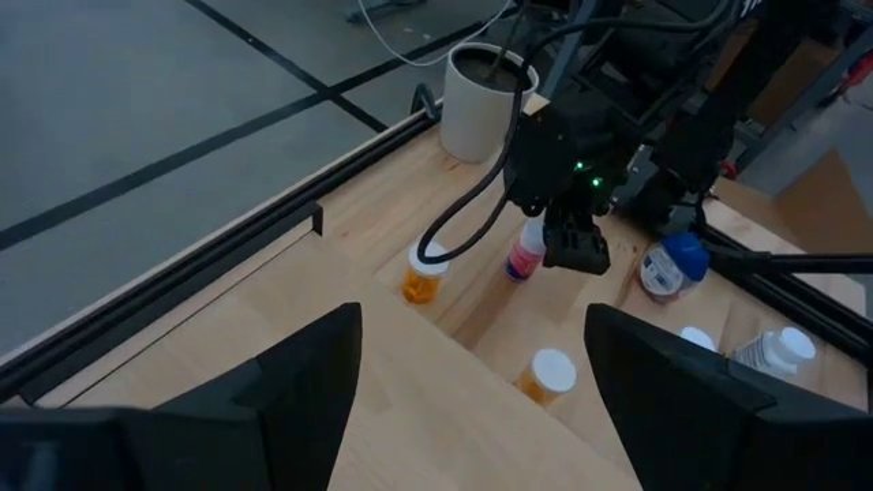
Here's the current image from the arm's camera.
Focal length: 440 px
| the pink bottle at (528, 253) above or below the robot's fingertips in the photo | Above. |
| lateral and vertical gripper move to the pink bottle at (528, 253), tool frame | 9.5 centimetres right and 12.9 centimetres down. |
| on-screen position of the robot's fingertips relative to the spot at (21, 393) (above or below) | Above. |
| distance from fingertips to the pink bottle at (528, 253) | 43.0 centimetres. |
